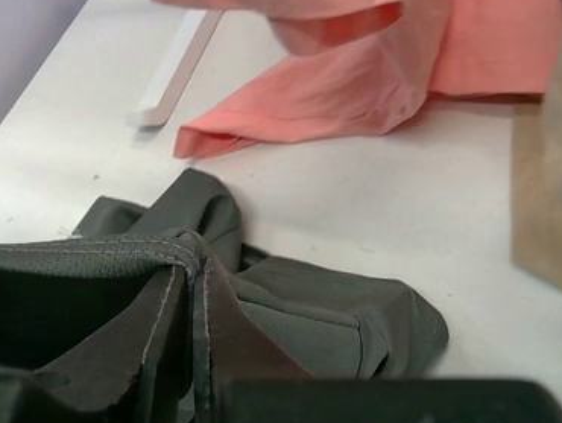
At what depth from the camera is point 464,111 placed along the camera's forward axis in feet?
1.346

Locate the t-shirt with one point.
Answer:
(37, 253)

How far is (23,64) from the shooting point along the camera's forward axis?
0.773 meters

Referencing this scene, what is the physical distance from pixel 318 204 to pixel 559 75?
22.1cm

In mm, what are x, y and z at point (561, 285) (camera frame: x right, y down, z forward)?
(143, 38, 321)

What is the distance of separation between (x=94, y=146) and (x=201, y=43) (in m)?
0.151

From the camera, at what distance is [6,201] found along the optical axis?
2.059 ft

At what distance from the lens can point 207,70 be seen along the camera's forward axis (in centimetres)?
57.4

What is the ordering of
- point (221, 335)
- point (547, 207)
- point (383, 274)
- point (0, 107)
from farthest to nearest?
point (0, 107) → point (383, 274) → point (547, 207) → point (221, 335)

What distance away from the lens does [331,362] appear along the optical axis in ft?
1.023

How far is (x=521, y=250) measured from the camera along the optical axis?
33.9 cm

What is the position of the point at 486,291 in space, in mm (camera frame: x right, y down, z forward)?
(113, 44, 341)

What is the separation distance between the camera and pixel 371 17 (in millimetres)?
275

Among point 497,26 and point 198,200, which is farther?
point 198,200

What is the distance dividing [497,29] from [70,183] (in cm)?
41.1

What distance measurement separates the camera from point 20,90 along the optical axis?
0.777m

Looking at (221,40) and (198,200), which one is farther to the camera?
(221,40)

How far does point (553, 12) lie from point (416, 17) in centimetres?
8.7
